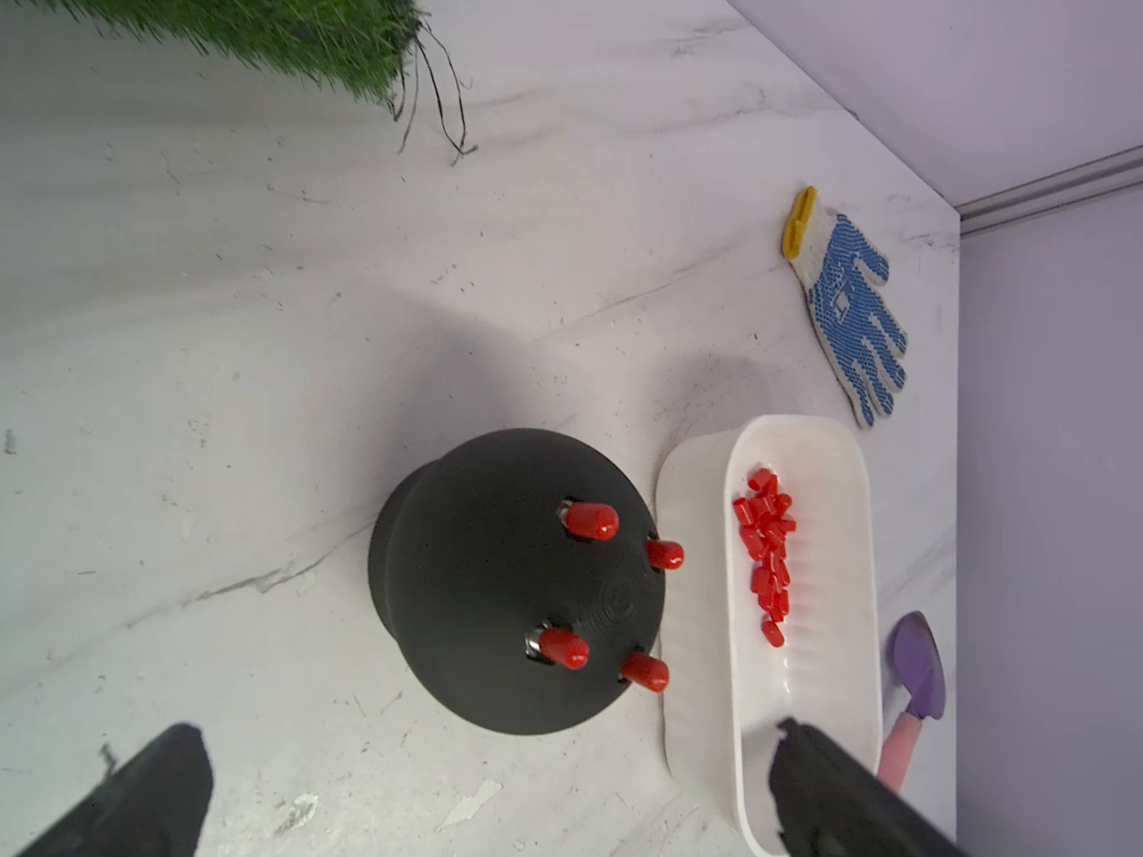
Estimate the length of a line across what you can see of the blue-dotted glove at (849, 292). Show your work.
Real span ≈ 21.8 cm
Edge pixels: (809, 188), (893, 404)
Apparent span = √((893 - 809)² + (404 - 188)²) = 232 px
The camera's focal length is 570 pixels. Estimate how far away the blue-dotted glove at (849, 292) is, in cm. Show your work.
Depth = focal length × real span / apparent span = 570 × 21.8 / 232 = 53.6 cm
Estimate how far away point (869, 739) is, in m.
0.40
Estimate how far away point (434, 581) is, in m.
0.20
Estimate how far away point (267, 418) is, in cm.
25.6
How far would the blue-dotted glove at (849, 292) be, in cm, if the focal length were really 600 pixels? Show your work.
Depth = focal length × real span / apparent span = 600 × 21.8 / 232 = 56.4 cm
